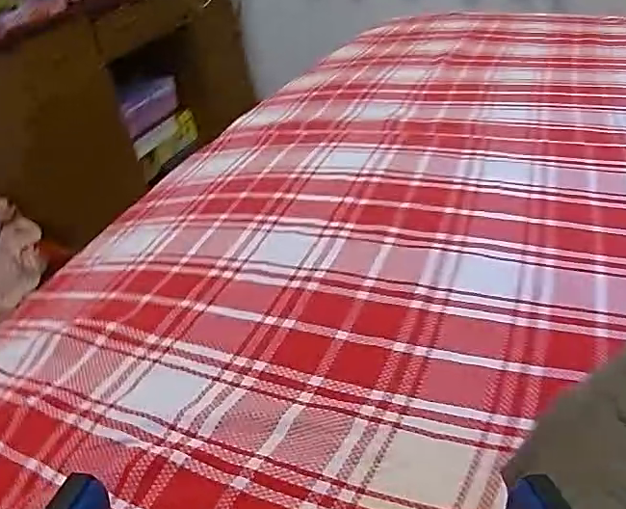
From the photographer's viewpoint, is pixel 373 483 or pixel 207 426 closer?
pixel 373 483

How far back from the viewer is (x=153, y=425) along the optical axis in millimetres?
346

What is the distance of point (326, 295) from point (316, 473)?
0.15 meters

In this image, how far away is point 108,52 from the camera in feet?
5.64

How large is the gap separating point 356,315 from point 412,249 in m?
0.09

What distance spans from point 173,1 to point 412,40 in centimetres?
122.5

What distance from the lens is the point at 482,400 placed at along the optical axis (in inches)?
12.71

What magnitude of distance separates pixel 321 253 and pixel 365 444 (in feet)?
0.65

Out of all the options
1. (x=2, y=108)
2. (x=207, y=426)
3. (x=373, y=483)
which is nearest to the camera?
(x=373, y=483)

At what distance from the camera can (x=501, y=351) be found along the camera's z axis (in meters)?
0.35

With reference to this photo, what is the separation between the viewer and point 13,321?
50.0 centimetres

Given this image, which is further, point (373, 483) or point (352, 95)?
point (352, 95)

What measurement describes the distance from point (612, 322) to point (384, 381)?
0.513 ft

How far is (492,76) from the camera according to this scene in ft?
2.67

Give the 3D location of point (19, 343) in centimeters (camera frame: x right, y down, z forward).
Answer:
(-24.5, 7.0, 44.8)

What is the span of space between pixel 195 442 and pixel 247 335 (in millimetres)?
94

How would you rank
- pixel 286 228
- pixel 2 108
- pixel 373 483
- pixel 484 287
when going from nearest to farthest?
pixel 373 483 < pixel 484 287 < pixel 286 228 < pixel 2 108

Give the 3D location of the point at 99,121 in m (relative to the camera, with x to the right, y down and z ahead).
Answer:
(-0.642, -0.413, 1.692)

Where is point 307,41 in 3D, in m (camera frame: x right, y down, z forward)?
(-0.019, -0.880, 2.343)

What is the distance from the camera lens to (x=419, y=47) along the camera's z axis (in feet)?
3.30

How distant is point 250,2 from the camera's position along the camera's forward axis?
2.32m

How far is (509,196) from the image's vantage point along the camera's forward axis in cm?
50.4

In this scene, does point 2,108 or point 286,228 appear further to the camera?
point 2,108
